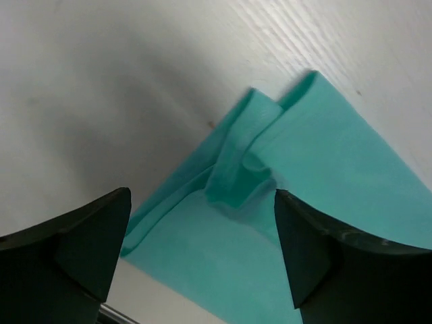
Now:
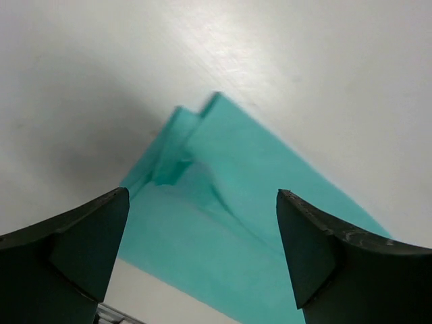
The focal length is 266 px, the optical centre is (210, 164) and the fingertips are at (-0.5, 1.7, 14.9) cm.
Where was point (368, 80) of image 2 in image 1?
out of view
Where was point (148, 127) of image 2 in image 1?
[204, 116]
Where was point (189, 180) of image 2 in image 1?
[252, 194]
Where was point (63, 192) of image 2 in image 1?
[83, 192]
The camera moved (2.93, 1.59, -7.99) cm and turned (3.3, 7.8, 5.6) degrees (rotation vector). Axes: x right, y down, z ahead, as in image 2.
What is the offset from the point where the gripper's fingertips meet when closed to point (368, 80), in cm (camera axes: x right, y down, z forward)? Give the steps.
Same point in image 1: out of view, so can't triangulate
Depth by eye ≈ 28.0 cm
Right of the camera ≈ 16.8 cm
Down from the camera ≈ -9.0 cm
From the fingertips = (right, down, depth) - fingertips = (16.8, -9.0, 28.0) - (-0.5, 1.7, 14.9) = (17.3, -10.7, 13.1) cm
Between the fingers? no
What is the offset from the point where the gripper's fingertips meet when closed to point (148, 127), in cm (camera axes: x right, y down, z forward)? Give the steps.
Same point in image 1: (204, 116)
Lens distortion: small
Corrected for the turn = (204, 116) rotated by (-3.3, -7.8, -5.6) degrees = (164, 134)
Shift in x = 164 - 148 = 16 px
Pixels from centre = 164 - 210 = -46 px
Depth = (focal length × move right - pixels from centre × move ahead) / shift = (266 × 2.93 - (-46) × (-7.99)) / 16 = (779.38 - 367.54) / 16 = 411.84 / 16 = 25.7 cm
Right of the camera = (x - centre x) × depth / focal length = (148 - 210) × 25.7 / 266 = -6.0 cm
Down from the camera = (y - centre y) × depth / focal length = (127 - 164) × 25.7 / 266 = -3.6 cm
From the fingertips = (right, down, depth) - fingertips = (-6.0, -3.6, 25.7) - (-0.5, 1.7, 14.9) = (-5.5, -5.3, 10.8) cm
Between the fingers? no
